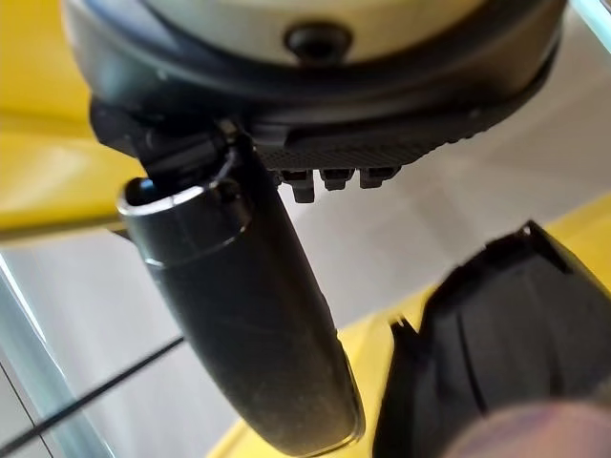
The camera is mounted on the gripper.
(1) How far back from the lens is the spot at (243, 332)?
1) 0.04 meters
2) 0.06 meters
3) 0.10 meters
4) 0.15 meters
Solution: 2
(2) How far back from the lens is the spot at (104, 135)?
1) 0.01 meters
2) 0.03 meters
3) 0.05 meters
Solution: 3
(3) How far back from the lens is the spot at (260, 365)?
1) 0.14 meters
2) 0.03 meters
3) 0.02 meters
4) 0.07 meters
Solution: 4
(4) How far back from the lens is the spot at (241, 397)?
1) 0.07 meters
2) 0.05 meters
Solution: 1
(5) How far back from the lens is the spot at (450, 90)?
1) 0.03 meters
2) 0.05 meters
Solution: 2
